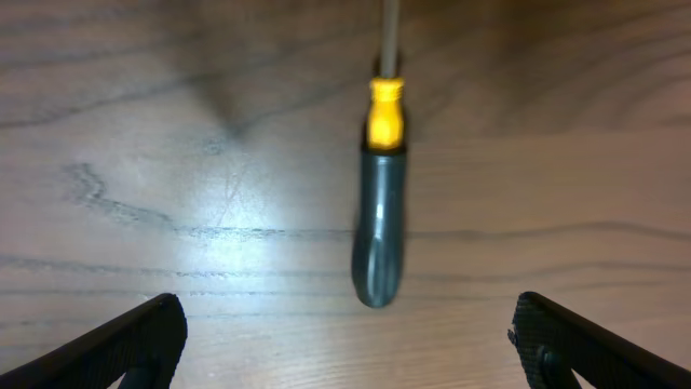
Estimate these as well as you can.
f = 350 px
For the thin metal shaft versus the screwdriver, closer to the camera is the thin metal shaft.
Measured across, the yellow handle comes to 1.1 centimetres.
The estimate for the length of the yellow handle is 2.3 centimetres.
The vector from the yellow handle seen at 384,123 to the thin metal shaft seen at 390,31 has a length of 3.0 centimetres.
